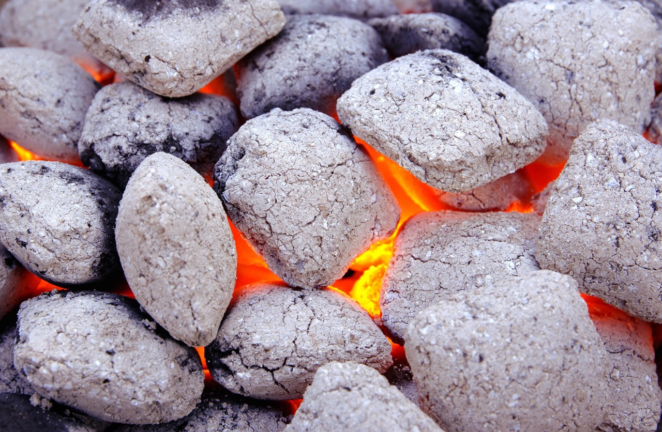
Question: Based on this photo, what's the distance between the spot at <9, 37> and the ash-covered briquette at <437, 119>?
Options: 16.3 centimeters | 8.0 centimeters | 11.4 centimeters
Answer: 16.3 centimeters

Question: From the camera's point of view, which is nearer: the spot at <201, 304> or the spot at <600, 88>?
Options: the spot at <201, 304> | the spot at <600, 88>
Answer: the spot at <201, 304>

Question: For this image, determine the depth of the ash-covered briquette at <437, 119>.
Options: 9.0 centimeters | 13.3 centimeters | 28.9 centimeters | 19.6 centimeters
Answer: 19.6 centimeters

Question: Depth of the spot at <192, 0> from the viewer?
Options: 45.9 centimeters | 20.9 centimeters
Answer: 20.9 centimeters

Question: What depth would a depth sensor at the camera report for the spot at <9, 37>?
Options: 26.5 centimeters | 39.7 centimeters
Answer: 26.5 centimeters

